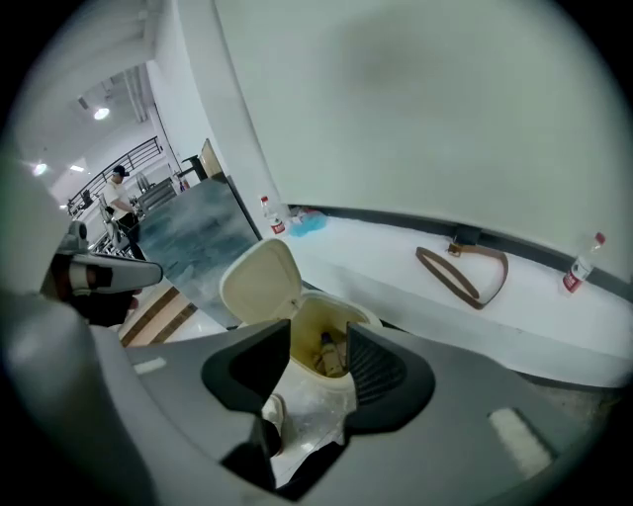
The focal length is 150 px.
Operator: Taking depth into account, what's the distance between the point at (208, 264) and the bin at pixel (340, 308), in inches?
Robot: 27.2 in.
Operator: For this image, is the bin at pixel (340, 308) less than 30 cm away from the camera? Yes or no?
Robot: No.
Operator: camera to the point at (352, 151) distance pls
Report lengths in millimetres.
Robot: 436 mm.
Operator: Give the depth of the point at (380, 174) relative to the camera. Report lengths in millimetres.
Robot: 433 mm.
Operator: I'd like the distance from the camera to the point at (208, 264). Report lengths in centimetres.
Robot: 67.1 cm.
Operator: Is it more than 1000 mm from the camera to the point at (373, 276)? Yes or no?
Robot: No.
